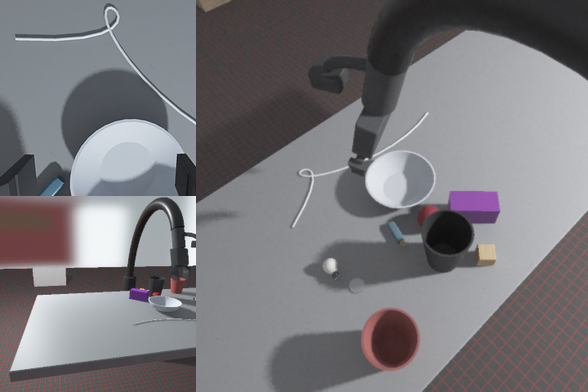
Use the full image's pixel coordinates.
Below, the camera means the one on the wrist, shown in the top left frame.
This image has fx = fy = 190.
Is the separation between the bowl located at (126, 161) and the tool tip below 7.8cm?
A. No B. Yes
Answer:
A. No
